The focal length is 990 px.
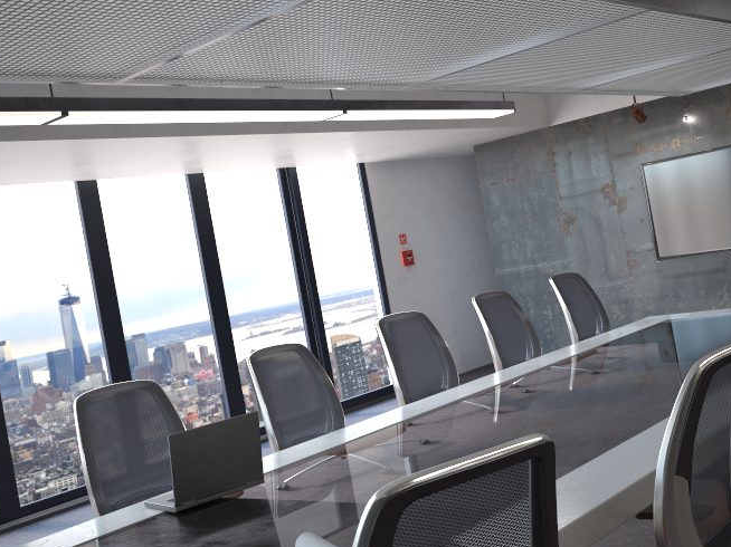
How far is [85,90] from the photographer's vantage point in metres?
6.15

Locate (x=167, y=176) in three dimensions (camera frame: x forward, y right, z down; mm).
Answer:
(8963, -1784, -872)

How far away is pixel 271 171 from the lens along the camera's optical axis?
390 inches

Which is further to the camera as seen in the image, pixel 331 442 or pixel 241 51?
pixel 331 442

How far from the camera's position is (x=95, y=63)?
3.32 meters

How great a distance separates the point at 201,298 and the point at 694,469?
699 centimetres

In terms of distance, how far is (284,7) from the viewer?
9.71 feet

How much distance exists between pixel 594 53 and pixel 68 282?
196 inches

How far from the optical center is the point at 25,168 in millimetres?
6855

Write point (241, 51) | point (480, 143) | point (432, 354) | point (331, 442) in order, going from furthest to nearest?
1. point (480, 143)
2. point (432, 354)
3. point (331, 442)
4. point (241, 51)

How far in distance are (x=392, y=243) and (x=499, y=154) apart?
1.53m

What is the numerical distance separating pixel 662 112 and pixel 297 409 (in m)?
5.94

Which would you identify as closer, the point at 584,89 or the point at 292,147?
the point at 584,89

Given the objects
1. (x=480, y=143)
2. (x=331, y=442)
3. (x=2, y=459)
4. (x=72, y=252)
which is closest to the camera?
(x=331, y=442)

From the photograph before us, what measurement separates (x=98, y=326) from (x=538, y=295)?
4.65 meters

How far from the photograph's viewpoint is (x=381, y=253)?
10840 millimetres

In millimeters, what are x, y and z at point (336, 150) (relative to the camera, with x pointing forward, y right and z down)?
(9012, -258, -1126)

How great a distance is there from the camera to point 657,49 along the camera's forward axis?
505 cm

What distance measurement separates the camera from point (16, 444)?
7631 mm

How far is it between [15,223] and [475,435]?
5.14 metres

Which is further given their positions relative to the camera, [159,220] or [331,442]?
[159,220]

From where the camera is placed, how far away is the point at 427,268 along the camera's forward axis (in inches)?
448

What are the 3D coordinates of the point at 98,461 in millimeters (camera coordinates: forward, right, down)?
(4150, -1100, 777)
